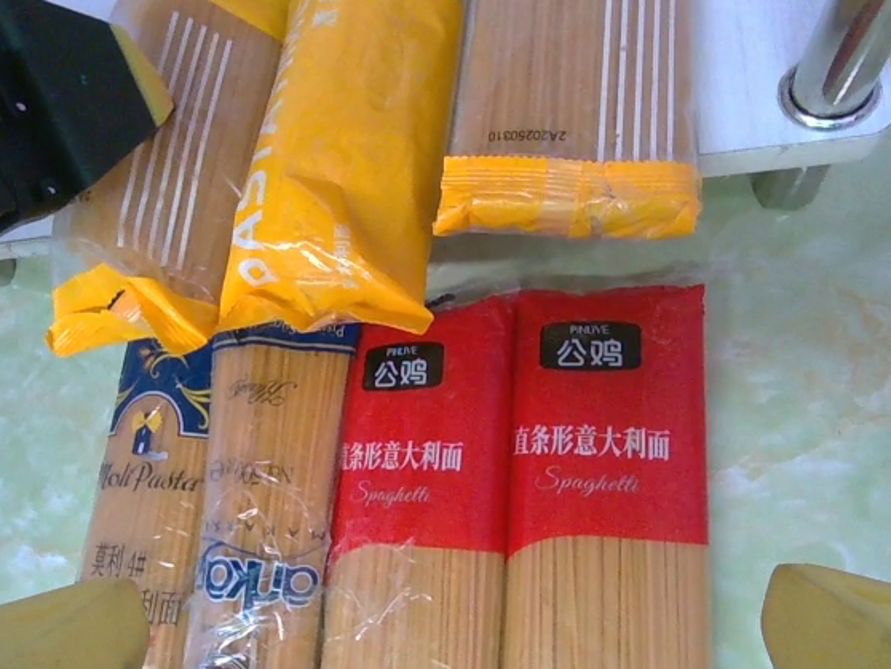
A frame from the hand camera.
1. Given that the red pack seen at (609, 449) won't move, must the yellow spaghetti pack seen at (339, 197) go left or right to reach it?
right
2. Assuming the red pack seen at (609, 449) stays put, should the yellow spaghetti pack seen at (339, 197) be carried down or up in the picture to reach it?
down
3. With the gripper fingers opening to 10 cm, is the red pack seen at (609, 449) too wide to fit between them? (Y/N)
N
